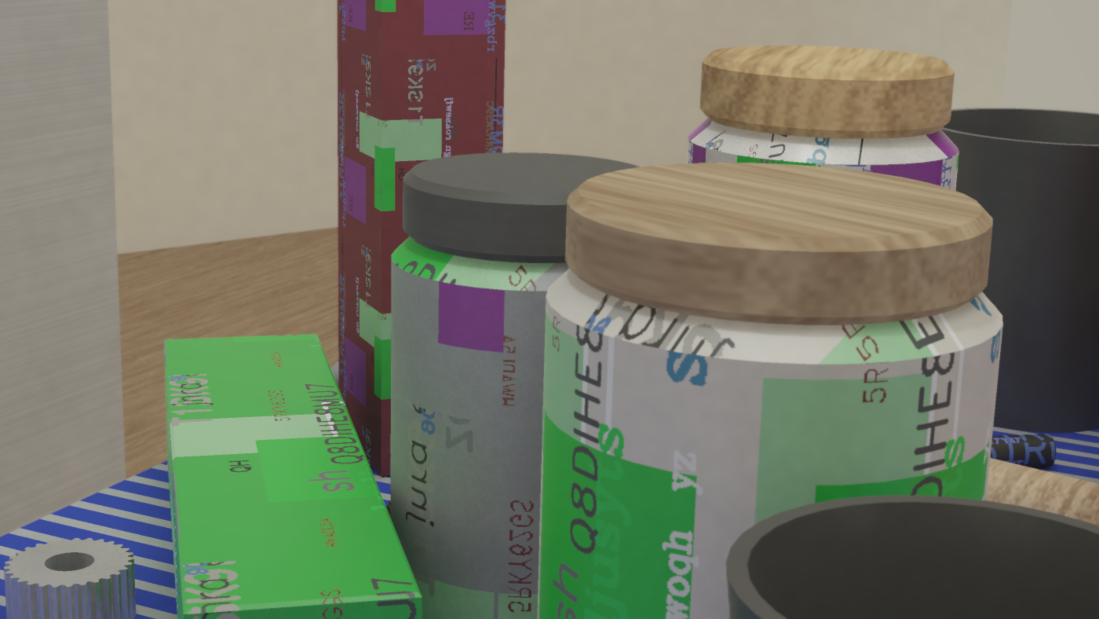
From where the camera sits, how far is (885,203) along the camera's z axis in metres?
0.307

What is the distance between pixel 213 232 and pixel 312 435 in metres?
3.593

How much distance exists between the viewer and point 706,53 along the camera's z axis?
4.819 m

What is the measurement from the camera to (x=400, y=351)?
38.0 centimetres

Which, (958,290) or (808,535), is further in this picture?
(958,290)

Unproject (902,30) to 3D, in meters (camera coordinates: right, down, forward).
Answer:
(1.112, -0.879, 5.337)

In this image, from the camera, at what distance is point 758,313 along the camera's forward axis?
0.278m

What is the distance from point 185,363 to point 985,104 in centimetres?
547.9

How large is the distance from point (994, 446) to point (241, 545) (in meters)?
0.269

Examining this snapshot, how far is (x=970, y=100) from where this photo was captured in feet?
18.478

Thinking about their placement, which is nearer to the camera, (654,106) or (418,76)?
(418,76)

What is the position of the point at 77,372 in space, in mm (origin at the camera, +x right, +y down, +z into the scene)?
(-268, 36, 961)

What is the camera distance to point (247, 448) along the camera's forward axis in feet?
1.361

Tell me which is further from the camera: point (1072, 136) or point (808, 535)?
point (1072, 136)

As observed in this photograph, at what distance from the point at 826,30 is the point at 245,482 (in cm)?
489.0

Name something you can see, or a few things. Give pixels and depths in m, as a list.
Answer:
- gear (71,581): 0.396 m
- box (274,488): 0.388 m

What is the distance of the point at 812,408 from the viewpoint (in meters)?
0.278

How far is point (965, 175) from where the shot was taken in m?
0.557
